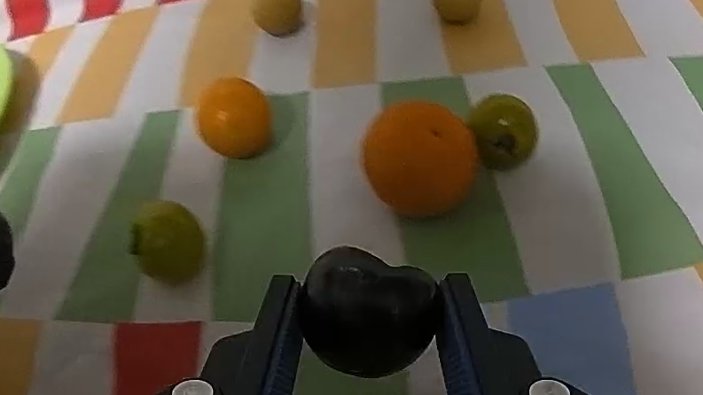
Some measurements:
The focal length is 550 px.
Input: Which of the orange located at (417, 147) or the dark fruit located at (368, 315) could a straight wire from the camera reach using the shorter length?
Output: The dark fruit
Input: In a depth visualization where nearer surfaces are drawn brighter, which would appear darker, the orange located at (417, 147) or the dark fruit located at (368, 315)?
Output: The orange
